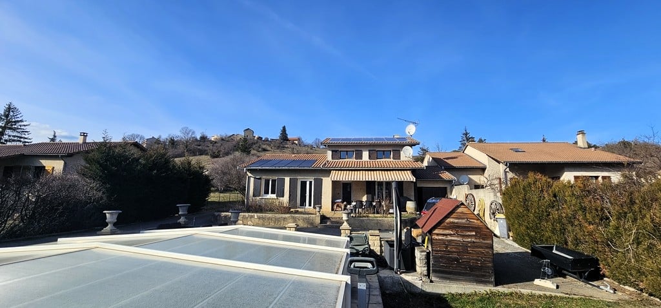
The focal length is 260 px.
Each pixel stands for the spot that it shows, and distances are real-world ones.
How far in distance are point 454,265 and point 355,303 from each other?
5362 millimetres

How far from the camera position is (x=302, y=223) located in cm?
1950

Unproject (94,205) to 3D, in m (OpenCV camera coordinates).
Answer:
(-14.60, 3.21, 16.05)

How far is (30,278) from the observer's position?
307 cm

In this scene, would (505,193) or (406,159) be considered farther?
(406,159)

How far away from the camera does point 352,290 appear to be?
5793 mm

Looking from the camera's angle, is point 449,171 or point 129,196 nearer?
point 129,196

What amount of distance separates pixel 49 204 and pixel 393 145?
24068 millimetres

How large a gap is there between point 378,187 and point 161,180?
1848 centimetres

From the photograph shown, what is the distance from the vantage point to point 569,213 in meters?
10.3

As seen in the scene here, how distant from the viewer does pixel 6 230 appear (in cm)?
1230

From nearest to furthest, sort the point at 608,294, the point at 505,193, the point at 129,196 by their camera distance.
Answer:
the point at 608,294 < the point at 505,193 < the point at 129,196

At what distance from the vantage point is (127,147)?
63.3 feet

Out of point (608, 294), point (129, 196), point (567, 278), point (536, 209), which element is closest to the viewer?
point (608, 294)

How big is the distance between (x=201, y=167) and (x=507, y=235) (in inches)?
1064

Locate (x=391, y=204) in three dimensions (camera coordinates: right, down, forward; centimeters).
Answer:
(503, 418, 2138)

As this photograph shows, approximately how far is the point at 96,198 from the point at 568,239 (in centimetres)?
2492

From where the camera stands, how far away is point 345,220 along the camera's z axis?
48.9 ft

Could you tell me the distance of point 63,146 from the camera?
25.5 m

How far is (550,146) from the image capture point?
28547 millimetres

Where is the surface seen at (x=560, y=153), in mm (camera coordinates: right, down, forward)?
(22874, -32, 25781)

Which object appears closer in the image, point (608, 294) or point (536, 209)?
point (608, 294)

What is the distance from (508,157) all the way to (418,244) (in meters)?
19.7
